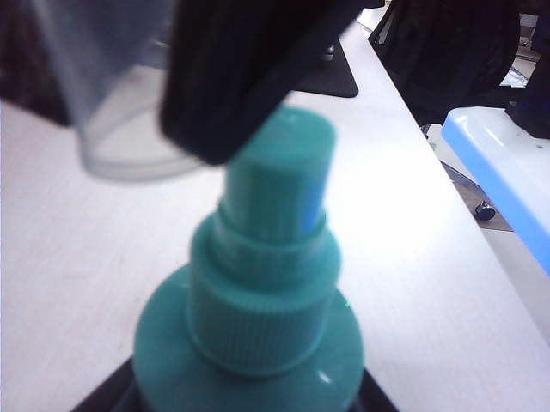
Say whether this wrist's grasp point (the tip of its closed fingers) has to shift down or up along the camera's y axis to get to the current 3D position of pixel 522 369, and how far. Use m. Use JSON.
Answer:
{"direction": "down", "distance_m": 0.028}

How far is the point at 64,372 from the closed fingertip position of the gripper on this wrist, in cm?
7.8

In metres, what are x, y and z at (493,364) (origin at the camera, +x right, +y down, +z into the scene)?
(0.085, 0.063, 0.157)

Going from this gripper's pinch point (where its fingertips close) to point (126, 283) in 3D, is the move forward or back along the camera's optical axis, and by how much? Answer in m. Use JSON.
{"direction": "forward", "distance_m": 0.068}

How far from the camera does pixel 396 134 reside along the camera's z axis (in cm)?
29.1

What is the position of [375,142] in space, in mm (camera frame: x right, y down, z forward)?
(66, -46, 277)

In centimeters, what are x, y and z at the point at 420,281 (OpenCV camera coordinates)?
(6.5, 3.6, 18.5)

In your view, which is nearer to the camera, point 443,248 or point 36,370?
point 36,370

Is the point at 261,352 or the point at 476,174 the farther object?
the point at 476,174

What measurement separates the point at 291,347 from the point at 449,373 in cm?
11.3

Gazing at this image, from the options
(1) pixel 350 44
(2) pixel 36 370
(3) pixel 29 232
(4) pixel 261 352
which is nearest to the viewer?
(4) pixel 261 352

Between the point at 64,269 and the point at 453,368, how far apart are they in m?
0.16

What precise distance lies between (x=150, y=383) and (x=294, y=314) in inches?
1.16

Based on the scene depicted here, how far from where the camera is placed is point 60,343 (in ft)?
0.46

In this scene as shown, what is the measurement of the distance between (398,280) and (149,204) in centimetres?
12.9

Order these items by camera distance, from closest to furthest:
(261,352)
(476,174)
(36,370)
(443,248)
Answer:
(261,352) → (36,370) → (443,248) → (476,174)

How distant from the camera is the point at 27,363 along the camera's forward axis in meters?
0.13

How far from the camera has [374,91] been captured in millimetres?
344

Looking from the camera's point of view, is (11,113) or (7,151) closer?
(7,151)

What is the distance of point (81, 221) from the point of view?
186 millimetres

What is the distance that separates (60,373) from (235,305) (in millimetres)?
107

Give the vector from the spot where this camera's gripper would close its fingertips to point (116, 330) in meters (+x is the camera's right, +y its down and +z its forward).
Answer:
(-0.053, 0.008, 0.053)

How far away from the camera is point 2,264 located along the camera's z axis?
0.533 feet

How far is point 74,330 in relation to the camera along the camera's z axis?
145mm

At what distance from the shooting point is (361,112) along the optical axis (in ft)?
1.01

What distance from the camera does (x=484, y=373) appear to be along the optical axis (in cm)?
15.4

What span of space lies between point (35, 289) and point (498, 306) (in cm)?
19.9
